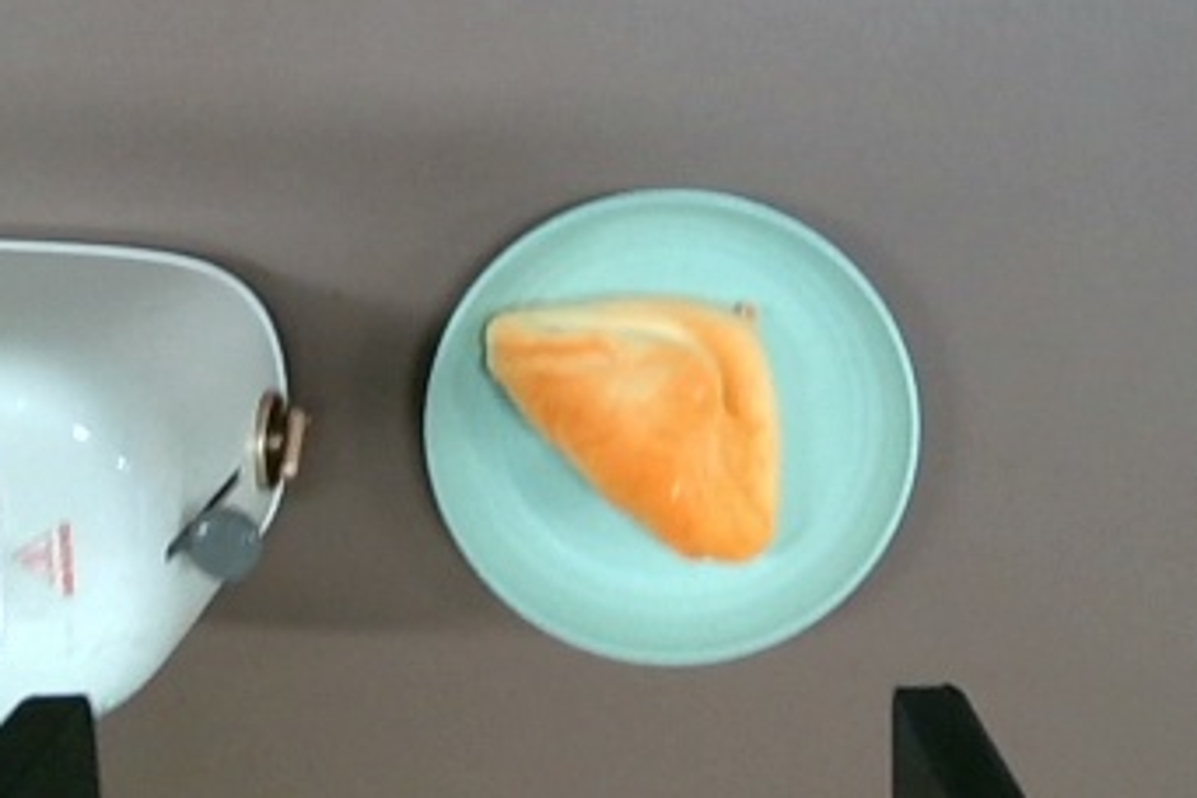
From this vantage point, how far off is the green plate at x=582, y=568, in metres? About 0.573 metres from the camera.
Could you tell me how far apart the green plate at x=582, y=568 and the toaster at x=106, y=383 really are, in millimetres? ~231 millimetres
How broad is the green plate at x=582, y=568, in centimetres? My estimate is 20.1 centimetres.
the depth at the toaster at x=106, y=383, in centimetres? The depth is 42.6 centimetres.
